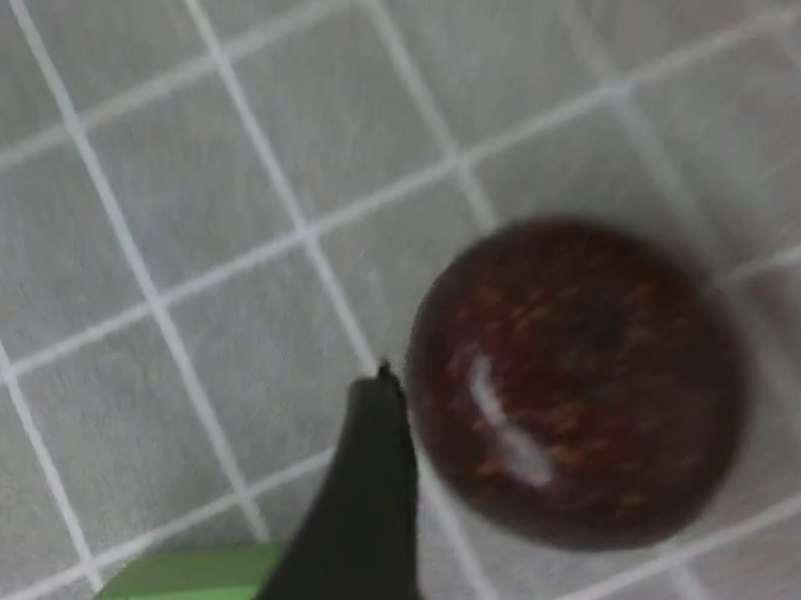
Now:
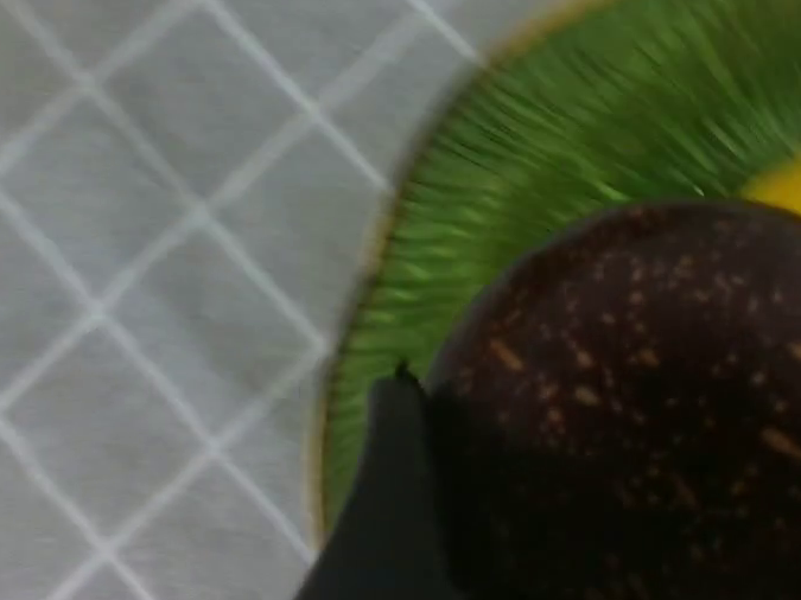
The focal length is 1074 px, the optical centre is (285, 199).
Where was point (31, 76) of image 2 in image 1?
out of view
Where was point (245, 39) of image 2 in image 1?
out of view
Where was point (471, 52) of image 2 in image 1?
out of view
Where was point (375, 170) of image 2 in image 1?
out of view
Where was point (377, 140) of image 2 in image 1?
out of view
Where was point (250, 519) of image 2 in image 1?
out of view
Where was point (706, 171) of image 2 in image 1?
out of view
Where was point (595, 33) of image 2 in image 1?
out of view
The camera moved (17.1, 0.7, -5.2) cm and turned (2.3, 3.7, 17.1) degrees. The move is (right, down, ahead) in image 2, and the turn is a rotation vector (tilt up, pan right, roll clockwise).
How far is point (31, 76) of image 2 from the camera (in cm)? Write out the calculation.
Same point in image 1: out of view, so can't triangulate
Depth ≈ 30.2 cm
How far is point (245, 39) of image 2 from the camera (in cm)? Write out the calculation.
Same point in image 1: out of view, so can't triangulate
Depth ≈ 29.4 cm
